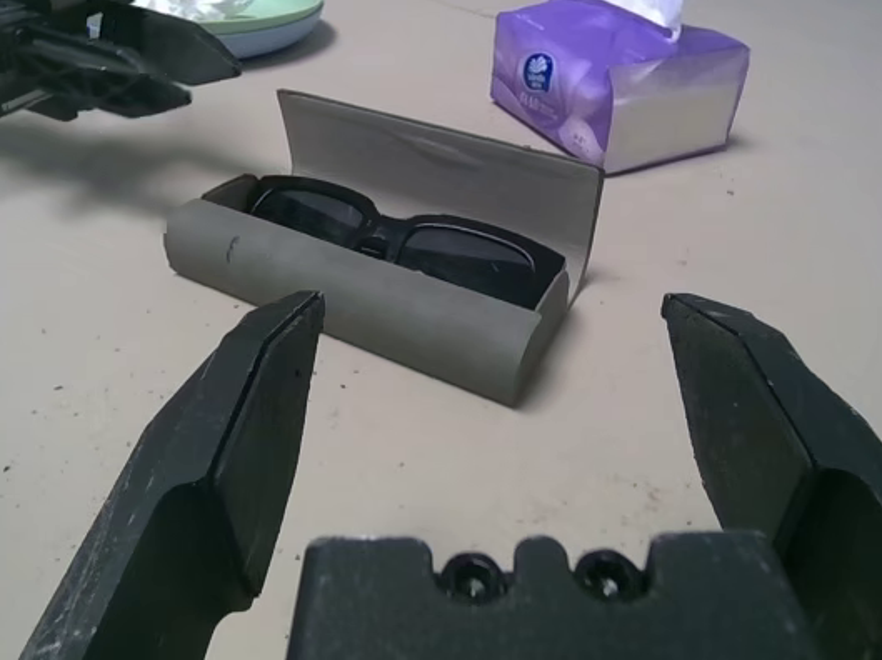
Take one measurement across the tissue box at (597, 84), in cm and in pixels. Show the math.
True span ≈ 14.3 cm
Edges: (495, 56), (732, 121)
Span in pixels = √((732 − 495)² + (121 − 56)²) = 246 px
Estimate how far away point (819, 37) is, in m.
0.602
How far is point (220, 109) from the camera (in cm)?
40.8
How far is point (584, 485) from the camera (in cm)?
18.9
